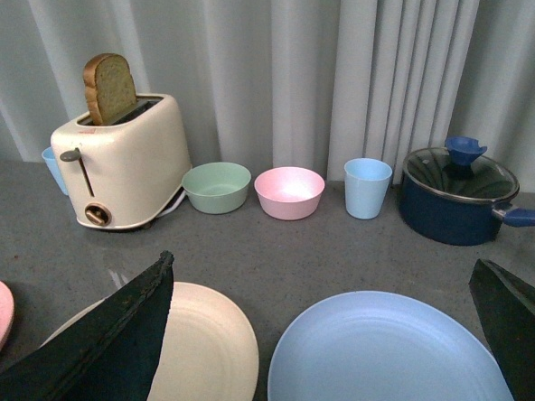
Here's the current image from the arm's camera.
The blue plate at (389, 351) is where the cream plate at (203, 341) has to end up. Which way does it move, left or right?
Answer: Right.
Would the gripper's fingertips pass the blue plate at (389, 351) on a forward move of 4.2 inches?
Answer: Nope.
